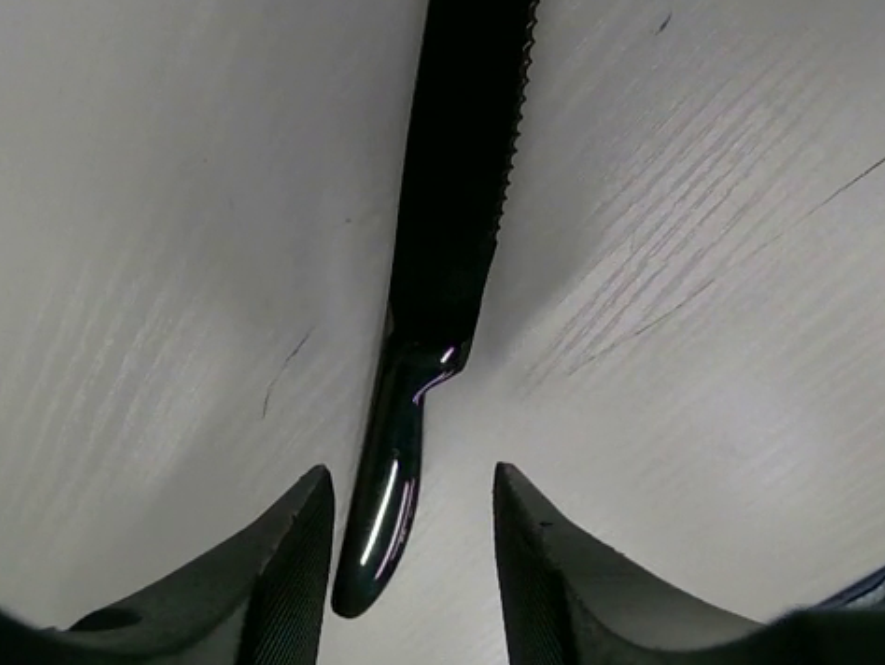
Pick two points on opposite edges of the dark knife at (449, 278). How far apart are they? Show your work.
Physical size: about 1.8 cm
Opposite edges: (393, 269), (483, 284)
Size in the image = sqrt((483 - 393)^2 + (284 - 269)^2) = 91 px
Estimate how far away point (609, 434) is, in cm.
17.0
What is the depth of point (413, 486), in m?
0.186
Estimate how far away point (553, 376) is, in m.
0.161
